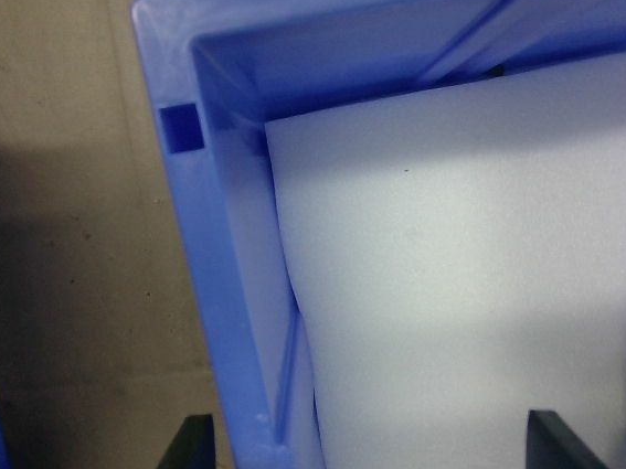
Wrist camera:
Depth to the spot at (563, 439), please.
122 millimetres.
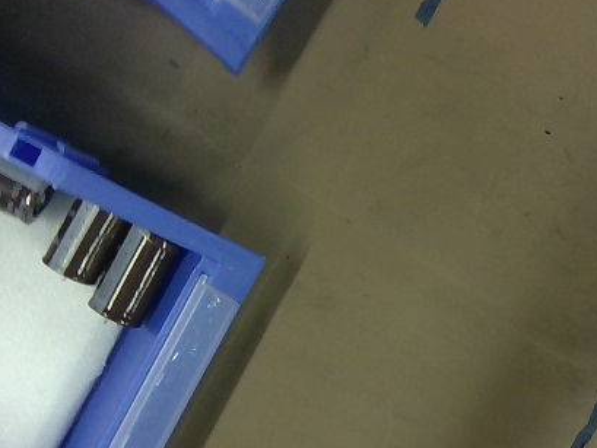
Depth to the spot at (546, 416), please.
441 millimetres.
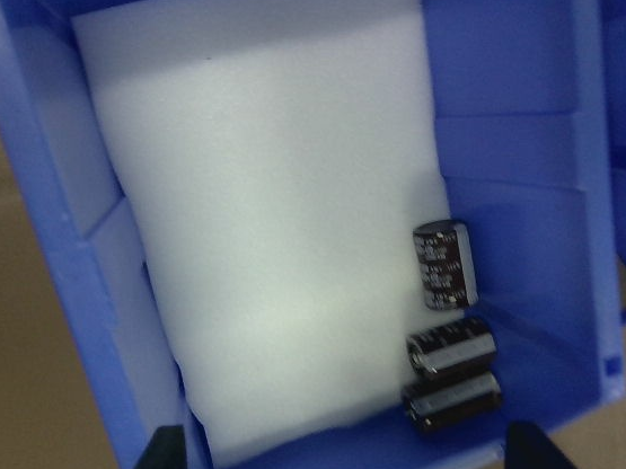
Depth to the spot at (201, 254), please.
282 millimetres.
